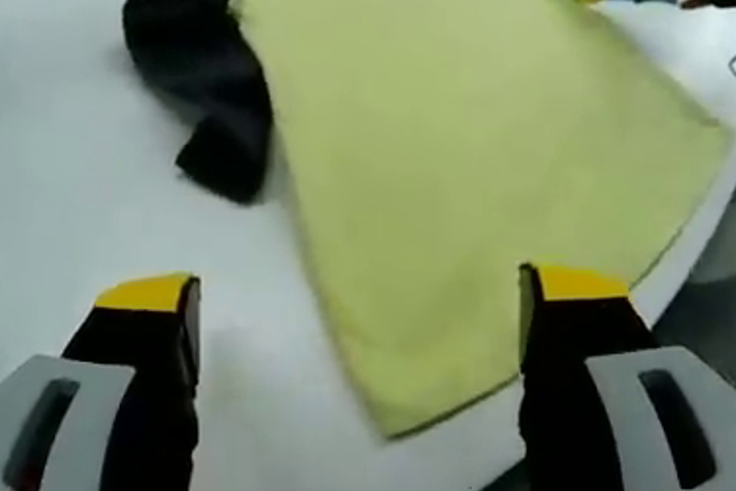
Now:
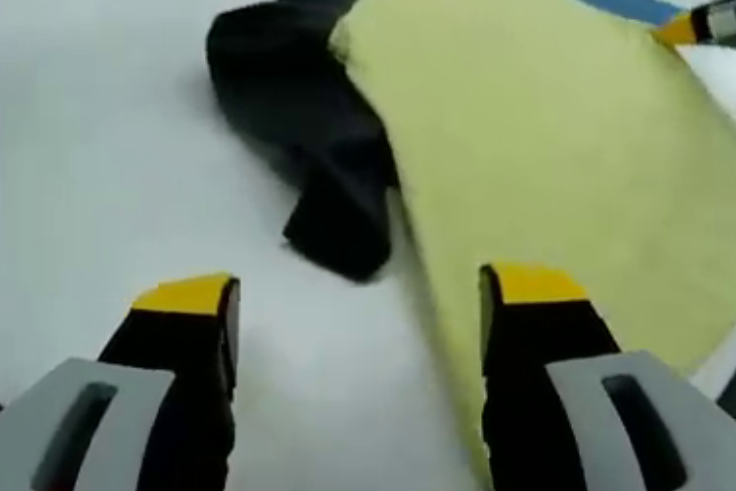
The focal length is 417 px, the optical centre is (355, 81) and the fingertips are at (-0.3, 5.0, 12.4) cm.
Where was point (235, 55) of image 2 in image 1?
[147, 24]
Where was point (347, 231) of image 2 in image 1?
[230, 161]
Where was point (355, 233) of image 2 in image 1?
[239, 168]
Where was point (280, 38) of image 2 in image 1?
[185, 6]
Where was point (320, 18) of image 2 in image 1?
out of view
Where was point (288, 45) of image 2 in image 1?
[192, 12]
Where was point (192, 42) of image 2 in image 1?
[116, 18]
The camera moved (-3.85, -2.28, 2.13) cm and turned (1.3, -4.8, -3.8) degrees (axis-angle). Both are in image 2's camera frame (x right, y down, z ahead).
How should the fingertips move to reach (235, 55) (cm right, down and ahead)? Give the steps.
Match in image 1: (147, 24)
Lens distortion: too large to triangulate
Estimated depth ≈ 21.0 cm
Right of the camera ≈ -6.2 cm
Down from the camera ≈ -1.3 cm
From the fingertips = (right, down, depth) - fingertips = (-6.2, -1.3, 21.0) - (-0.3, 5.0, 12.4) = (-5.9, -6.3, 8.6) cm
Is that point where the fingertips would close? no
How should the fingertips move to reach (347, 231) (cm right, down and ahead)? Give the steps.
Match in image 1: (230, 161)
Lens distortion: small
Corrected for the turn = (230, 161) rotated by (-1.3, 4.8, 3.8) degrees = (262, 162)
Parallax in x = 262 - 347 = -85 px
Pixels from centre = 262 - 355 = -93 px
Depth = (focal length * move right - pixels from centre * move ahead) / parallax = (417 * (-3.85) - (-93) * 2.13) / (-85) = (-1605.45 - (-198.09)) / (-85) = -1407.36 / (-85) = 16.6 cm
Right of the camera ≈ -0.3 cm
Down from the camera ≈ 6.3 cm
From the fingertips = (right, down, depth) - fingertips = (-0.3, 6.3, 16.6) - (-0.3, 5.0, 12.4) = (0.0, 1.3, 4.2) cm
Is that point where the fingertips would close? no
